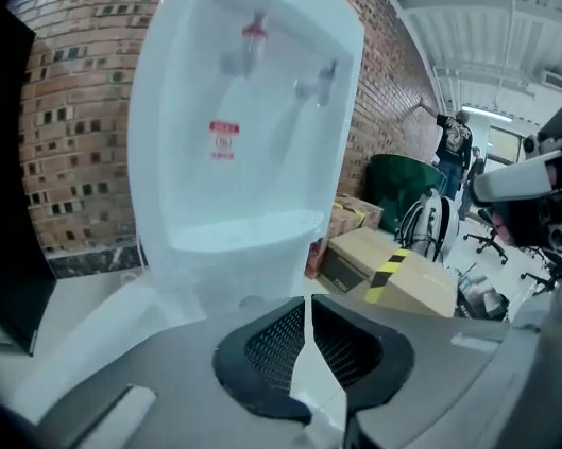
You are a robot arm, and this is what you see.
camera-to-point at (x=287, y=261) distance (centimeters):
31.0
camera range to the point at (x=256, y=208) (centimeters):
21.7
the point at (x=275, y=102) range from camera (centimeters):
15.6
estimated depth of the point at (x=200, y=87) (centimeters):
10.6
the point at (x=325, y=110) z distance from camera (centimeters):
18.7
